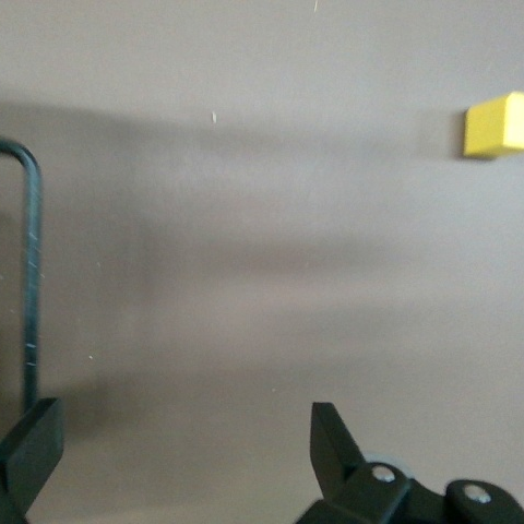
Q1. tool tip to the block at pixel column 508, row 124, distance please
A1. around 42.6 centimetres

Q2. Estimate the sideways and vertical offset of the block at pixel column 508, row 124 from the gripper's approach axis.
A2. right 29.2 centimetres and up 17.7 centimetres

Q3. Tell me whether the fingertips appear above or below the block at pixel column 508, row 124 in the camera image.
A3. below

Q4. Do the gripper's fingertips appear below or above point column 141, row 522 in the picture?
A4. above

